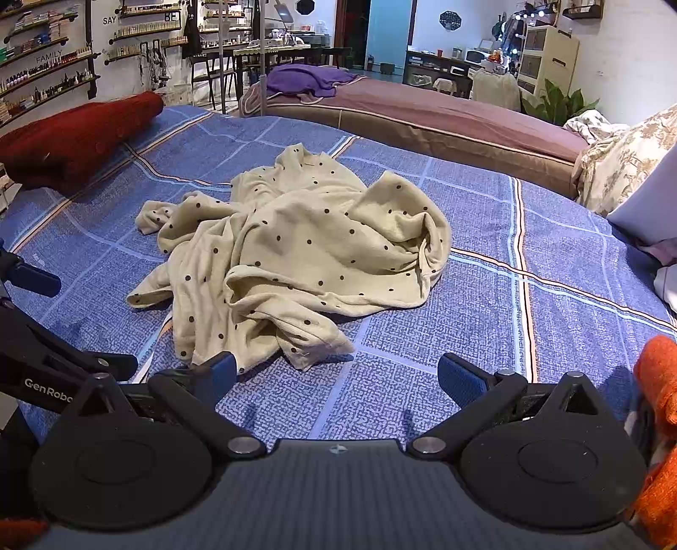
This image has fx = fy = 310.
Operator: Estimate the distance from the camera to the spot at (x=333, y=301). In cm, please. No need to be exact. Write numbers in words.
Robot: twenty-seven centimetres
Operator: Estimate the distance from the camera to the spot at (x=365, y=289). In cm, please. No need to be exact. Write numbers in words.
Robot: thirty centimetres
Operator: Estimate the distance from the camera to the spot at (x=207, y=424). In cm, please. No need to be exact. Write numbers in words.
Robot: six centimetres
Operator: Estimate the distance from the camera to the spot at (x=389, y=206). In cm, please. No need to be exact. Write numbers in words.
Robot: thirty-one centimetres
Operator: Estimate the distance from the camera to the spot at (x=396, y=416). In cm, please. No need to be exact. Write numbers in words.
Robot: twenty-one centimetres
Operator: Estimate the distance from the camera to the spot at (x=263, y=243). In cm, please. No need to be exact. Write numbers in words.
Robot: twenty-four centimetres
